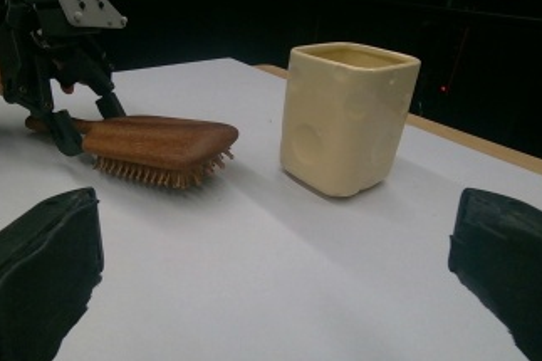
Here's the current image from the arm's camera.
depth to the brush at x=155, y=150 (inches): 10.8
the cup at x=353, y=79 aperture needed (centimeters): 9.7
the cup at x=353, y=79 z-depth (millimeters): 248
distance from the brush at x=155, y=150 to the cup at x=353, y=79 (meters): 0.151
